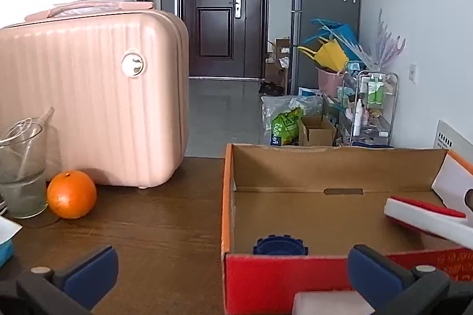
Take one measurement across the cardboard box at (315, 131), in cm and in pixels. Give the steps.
Actual size ≈ 22.8 cm
Edge pixels: (299, 131), (336, 131)
Size in the image = 336 - 299 = 37 px
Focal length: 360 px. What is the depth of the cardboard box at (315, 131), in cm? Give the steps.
Depth = focal length · actual size / size in the image = 360 · 22.8 / 37 = 221.8 cm
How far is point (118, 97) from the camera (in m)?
0.42
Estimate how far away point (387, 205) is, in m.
0.40
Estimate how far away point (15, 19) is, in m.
2.39
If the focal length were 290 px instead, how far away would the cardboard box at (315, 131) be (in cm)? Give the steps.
Depth = focal length · actual size / size in the image = 290 · 22.8 / 37 = 178.7 cm
